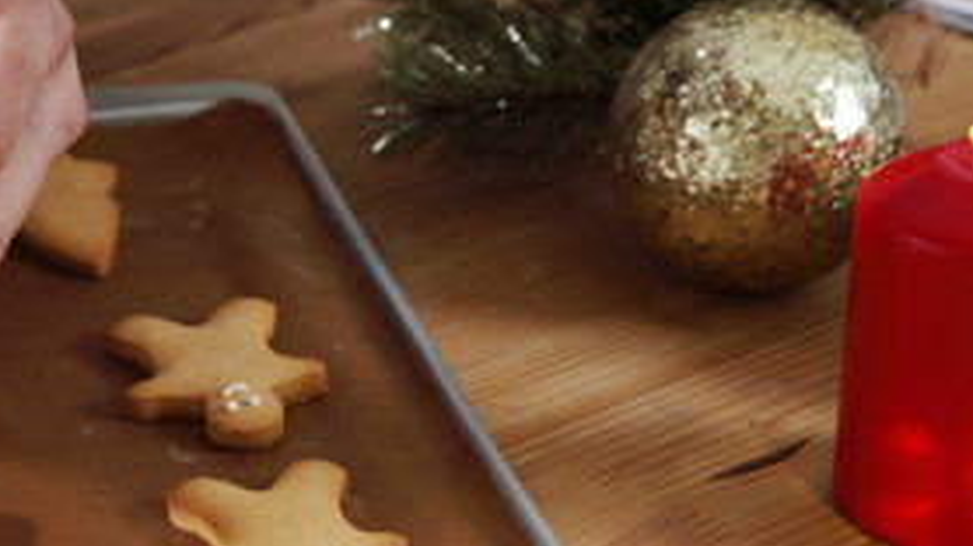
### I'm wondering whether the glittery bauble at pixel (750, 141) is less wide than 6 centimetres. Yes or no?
No

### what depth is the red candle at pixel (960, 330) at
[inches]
Estimated at 30.1 inches.

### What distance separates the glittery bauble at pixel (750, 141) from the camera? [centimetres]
Roughly 85.2 centimetres.

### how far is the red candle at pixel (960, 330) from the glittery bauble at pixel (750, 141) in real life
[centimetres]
Approximately 10.8 centimetres.

